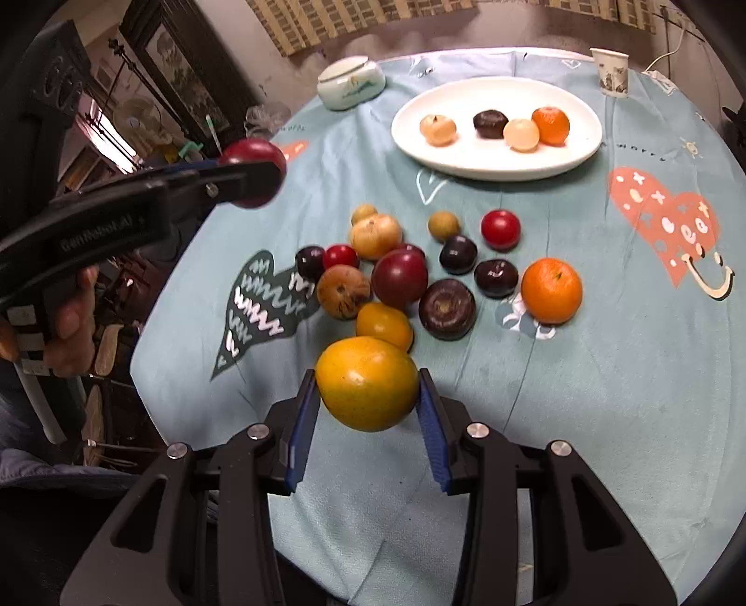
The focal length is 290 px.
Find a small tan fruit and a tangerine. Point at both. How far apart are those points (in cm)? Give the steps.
Small tan fruit: pixel (444, 226), depth ~ 21.7 cm
Tangerine: pixel (550, 287), depth ~ 15.1 cm
Gap in the image plane ~ 7.3 cm
Depth gap = 21.7 - 15.1 = 6.6 cm
Total distance = sqrt(gap in the image plane**2 + depth gap**2) = sqrt(7.3**2 + 6.6**2) = 9.8 cm
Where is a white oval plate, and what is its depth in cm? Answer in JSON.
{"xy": [514, 104], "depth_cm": 28.2}
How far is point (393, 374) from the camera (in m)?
0.098
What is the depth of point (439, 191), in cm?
25.5
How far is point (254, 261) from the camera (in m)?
0.318
